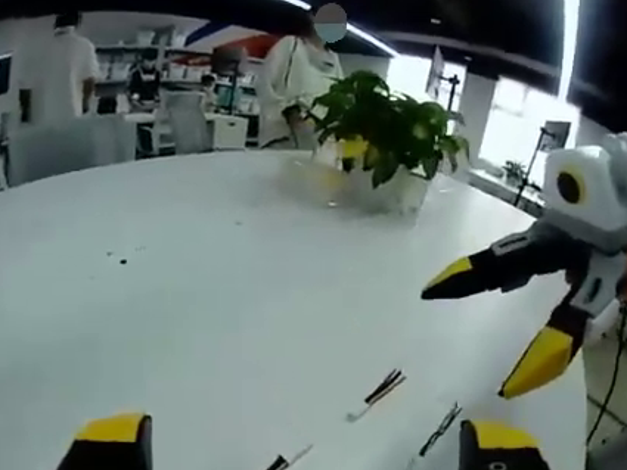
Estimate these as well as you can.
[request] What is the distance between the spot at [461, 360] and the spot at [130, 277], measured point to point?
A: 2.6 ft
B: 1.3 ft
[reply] B
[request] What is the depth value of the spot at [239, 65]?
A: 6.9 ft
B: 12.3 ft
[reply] B
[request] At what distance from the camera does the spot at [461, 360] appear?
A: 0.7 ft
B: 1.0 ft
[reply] B
